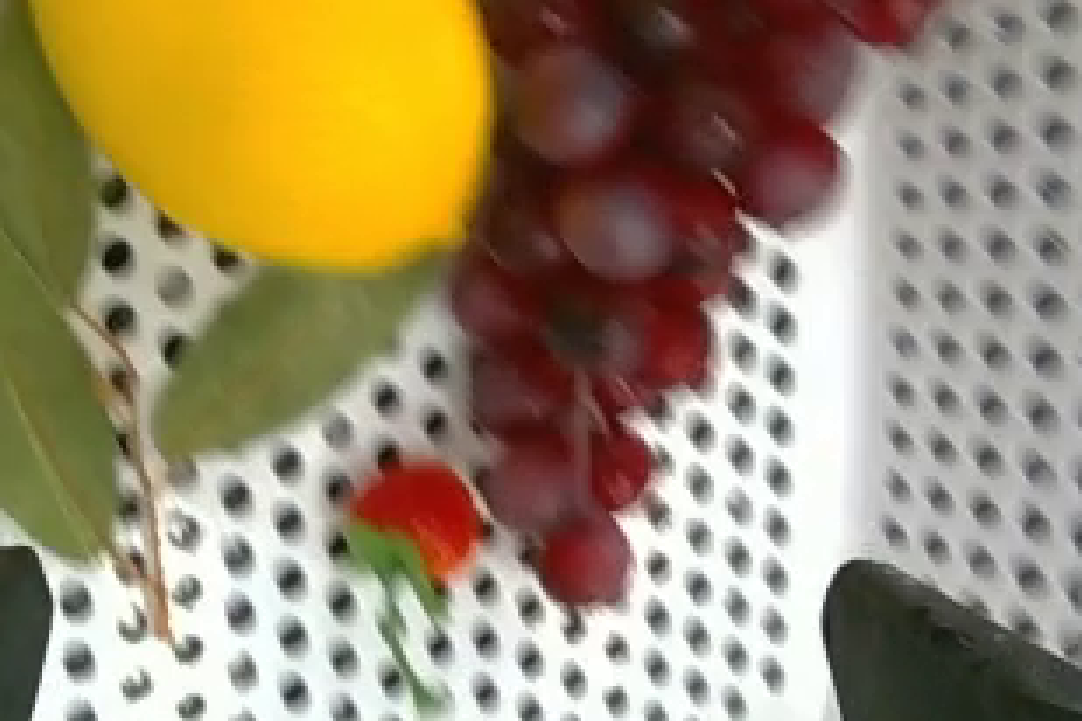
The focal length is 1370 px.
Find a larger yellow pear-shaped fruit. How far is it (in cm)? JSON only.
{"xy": [257, 19], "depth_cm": 20.4}
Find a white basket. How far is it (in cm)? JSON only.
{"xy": [975, 379], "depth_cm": 29.0}
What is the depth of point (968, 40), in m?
0.285
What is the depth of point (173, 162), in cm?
21.3
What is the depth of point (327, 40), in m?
0.206
